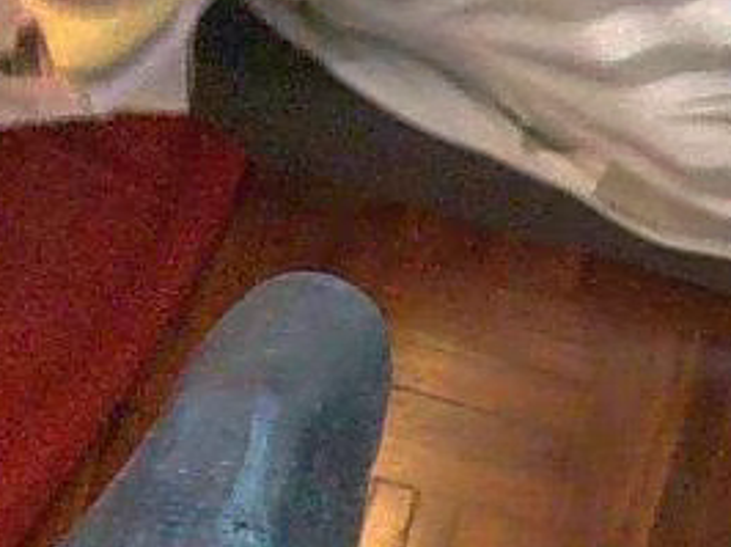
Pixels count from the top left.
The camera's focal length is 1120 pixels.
Report the point-to-point distance between the surface at (331, 289) and the surface at (696, 1). No need to be exact. Use a full sentence. Between the surface at (331, 289) and the surface at (696, 1), the distance is 148 millimetres.
Report the depth value at the surface at (207, 449). No need to be exact. Use a full sentence. Relative to the camera, the surface at (207, 449) sits at a depth of 71 millimetres.
If you measured from the camera, how much farther would the surface at (696, 1) be than the surface at (350, 438)? No need to be exact. Use a full sentence. In this image, the surface at (696, 1) is behind the surface at (350, 438) by roughly 132 millimetres.
What is the depth value of the surface at (317, 421)? No need to be exact. Use a full sentence. From where the picture was taken, the surface at (317, 421) is about 76 millimetres away.
Is the distance from the camera to the surface at (704, 169) greater than the distance to the surface at (325, 430)? Answer yes or no. Yes
From the camera's point of view, is the surface at (331, 289) more than 200 millimetres away? Answer yes or no. No
